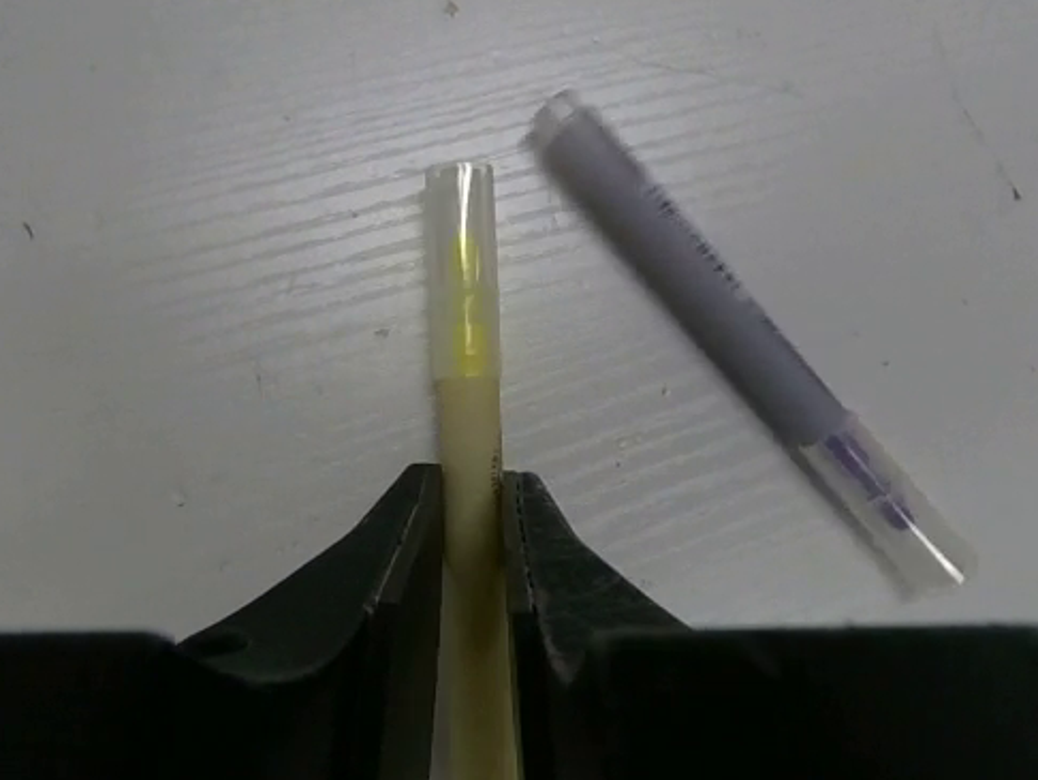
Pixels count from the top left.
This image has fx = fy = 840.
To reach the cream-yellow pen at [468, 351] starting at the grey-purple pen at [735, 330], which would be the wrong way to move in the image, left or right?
Right.
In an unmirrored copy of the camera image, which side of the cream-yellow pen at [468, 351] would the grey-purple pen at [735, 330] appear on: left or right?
Right.
